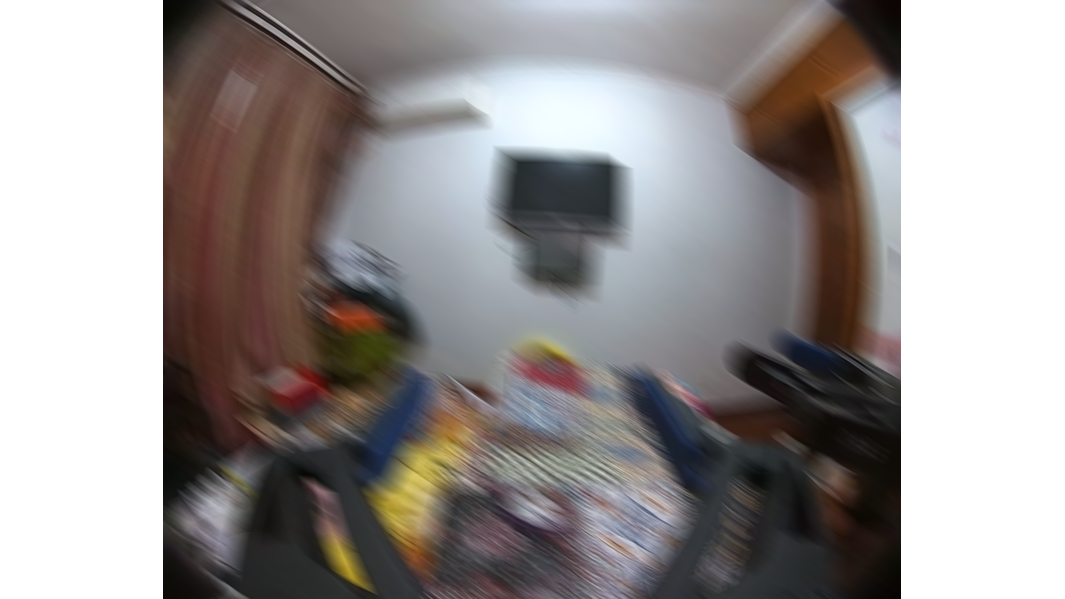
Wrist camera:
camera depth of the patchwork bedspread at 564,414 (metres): 0.84
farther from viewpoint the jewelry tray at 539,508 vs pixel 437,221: pixel 437,221
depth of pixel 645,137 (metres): 1.60
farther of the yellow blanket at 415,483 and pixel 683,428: yellow blanket at 415,483
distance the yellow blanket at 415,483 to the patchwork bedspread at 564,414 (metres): 0.52
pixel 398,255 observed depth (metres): 1.79
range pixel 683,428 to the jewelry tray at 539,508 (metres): 0.42
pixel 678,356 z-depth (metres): 1.70
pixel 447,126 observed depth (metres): 1.70
